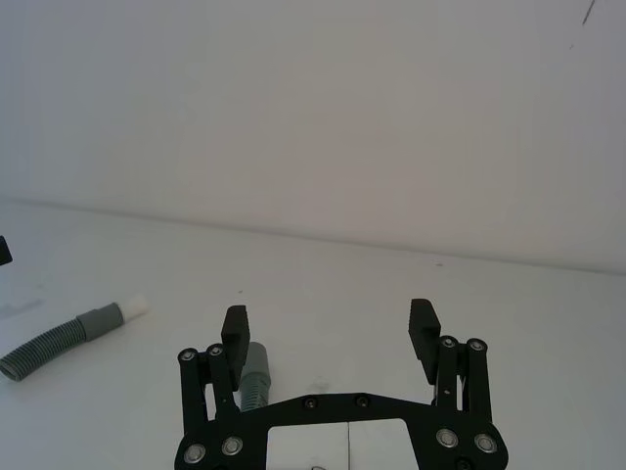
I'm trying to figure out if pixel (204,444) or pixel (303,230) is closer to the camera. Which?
Pixel (204,444), I think.

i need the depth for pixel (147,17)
Roughly 49.9 centimetres.

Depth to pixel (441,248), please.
I'd estimate 58.8 centimetres.

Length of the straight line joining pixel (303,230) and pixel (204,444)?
Looks like 51.2 centimetres.

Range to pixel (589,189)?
About 51.7 centimetres.

